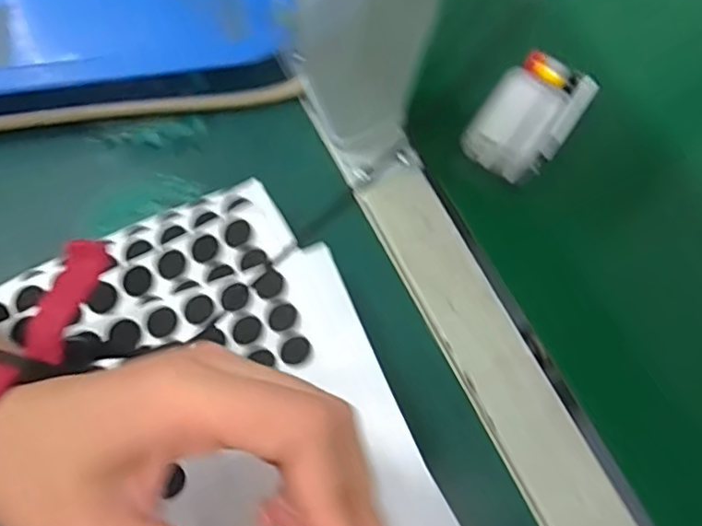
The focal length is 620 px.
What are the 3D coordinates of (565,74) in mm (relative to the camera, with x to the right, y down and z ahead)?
(121, -106, 361)

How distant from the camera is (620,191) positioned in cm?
79.7

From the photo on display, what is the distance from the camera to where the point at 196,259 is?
290mm

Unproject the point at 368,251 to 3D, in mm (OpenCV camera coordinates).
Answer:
(9, -6, 332)

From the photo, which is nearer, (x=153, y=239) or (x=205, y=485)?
(x=205, y=485)

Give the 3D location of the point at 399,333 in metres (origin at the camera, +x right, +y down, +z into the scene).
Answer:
(0.025, 0.037, 0.320)

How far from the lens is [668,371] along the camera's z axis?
734mm

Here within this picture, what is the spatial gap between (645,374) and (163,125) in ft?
2.081

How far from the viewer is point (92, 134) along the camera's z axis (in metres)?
0.337

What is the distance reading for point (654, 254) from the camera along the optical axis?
781mm

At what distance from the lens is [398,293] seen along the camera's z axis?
1.070 feet

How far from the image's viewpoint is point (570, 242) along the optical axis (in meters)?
0.806

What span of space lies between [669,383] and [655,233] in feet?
0.606

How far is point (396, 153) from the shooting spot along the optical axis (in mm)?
350

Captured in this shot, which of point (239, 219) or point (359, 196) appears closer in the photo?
point (239, 219)

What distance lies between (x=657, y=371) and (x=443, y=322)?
21.00 inches

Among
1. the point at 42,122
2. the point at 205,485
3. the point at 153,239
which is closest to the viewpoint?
the point at 205,485

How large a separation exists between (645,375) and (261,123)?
1.949ft

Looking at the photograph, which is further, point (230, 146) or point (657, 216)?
point (657, 216)

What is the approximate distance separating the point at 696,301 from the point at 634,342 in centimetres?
8.5

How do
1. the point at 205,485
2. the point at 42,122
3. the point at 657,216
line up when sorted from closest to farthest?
the point at 205,485
the point at 42,122
the point at 657,216

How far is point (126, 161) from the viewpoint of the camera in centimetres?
33.3
